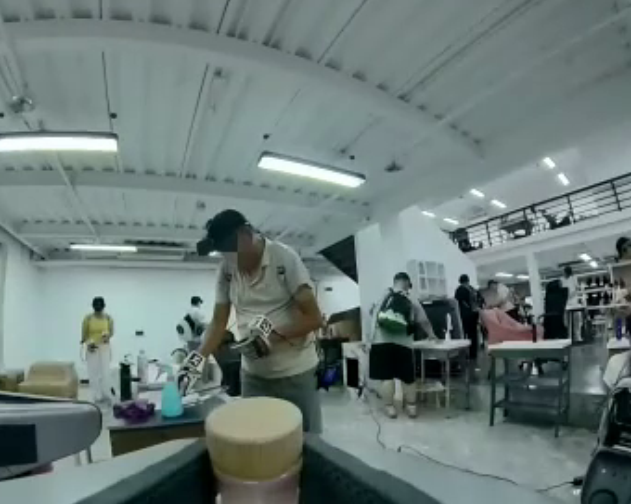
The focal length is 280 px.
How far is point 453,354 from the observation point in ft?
9.864

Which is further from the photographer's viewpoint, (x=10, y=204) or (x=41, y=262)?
(x=41, y=262)

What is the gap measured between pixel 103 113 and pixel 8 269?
354.9cm

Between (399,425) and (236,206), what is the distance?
351.1cm

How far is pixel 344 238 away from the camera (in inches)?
197.46

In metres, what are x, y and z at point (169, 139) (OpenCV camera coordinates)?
(-1.348, -1.126, 2.429)

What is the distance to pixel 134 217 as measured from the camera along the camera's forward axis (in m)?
3.830

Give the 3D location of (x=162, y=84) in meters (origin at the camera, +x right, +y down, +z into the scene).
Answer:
(-1.081, -1.311, 1.802)

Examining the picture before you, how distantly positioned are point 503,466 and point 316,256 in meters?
4.384

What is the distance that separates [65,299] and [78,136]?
389.1cm

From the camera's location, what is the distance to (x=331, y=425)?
2554 mm

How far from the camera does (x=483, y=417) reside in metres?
2.450

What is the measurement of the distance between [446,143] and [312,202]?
1853 millimetres

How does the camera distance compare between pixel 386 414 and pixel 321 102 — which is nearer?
pixel 321 102

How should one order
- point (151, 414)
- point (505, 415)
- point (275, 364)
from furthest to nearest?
point (505, 415), point (275, 364), point (151, 414)

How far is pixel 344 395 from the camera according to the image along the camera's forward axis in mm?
3695

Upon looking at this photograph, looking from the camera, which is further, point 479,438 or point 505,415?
point 505,415

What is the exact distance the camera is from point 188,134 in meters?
2.410

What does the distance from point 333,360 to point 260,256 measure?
3.557 metres

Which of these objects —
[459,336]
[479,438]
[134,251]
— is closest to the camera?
[479,438]

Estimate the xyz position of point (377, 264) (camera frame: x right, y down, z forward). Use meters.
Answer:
(0.978, 0.178, 4.457)

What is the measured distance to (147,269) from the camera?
4593mm

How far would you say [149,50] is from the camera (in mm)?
1347
